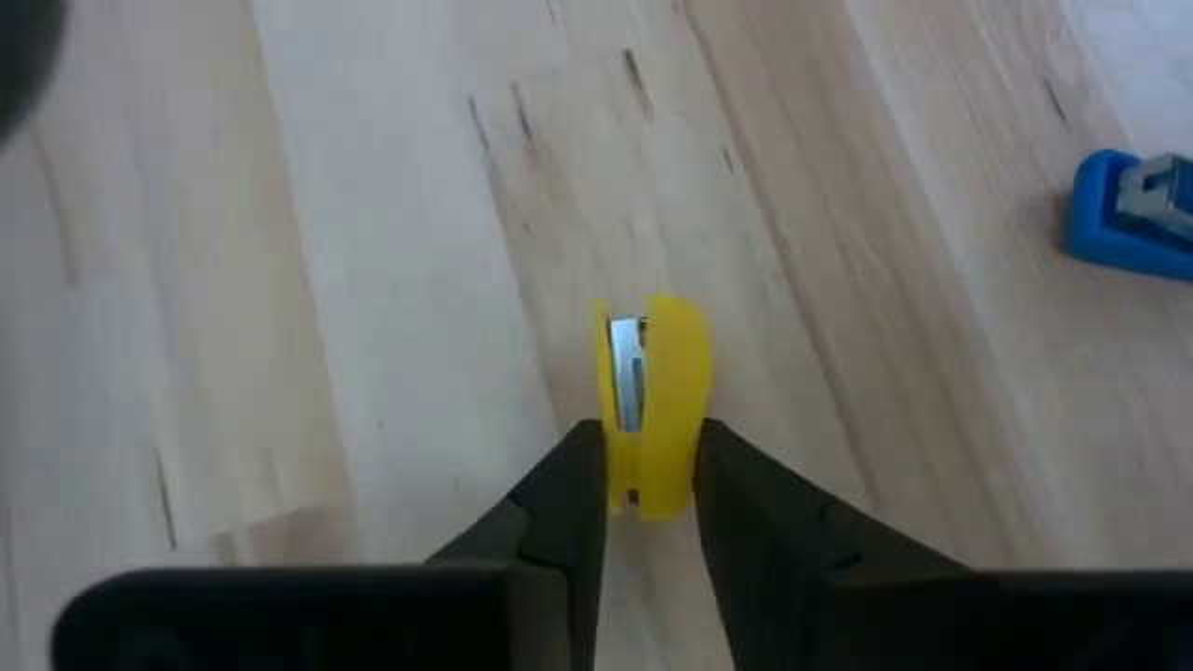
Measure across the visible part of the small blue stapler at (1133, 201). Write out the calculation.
True span ~ 2.1 cm
Edges: (1127, 270), (1137, 158)
Span in the image = sqrt((1137 - 1127)**2 + (270 - 158)**2) = 112 px
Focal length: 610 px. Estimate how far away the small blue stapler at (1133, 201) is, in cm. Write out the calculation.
Depth = focal length * true span / span in the image = 610 * 2.1 / 112 = 11.4 cm
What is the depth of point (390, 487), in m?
0.121
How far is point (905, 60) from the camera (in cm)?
13.2
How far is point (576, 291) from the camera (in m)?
0.126
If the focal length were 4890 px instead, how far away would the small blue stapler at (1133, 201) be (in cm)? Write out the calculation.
Depth = focal length * true span / span in the image = 4890 * 2.1 / 112 = 91.7 cm
